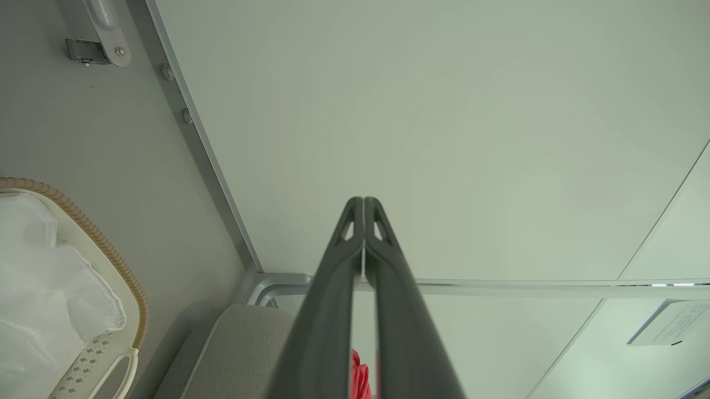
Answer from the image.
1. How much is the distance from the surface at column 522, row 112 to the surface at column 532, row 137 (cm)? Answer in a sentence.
That's roughly 6.2cm.
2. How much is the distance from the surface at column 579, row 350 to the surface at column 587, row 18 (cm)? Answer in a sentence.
That's roughly 114.0cm.
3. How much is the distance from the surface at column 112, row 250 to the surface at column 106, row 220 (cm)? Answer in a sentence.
That's roughly 18.5cm.
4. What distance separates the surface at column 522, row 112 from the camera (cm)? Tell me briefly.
Roughly 52.5cm from the viewpoint.
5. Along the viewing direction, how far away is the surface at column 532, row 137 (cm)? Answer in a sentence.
The camera is 55.0cm from the surface at column 532, row 137.
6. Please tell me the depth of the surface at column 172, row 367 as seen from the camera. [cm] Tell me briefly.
About 55.6cm.
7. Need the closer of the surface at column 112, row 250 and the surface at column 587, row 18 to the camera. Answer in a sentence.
Pretty sure it's the surface at column 112, row 250.
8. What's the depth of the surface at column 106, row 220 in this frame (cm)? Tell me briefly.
Around 47.2cm.
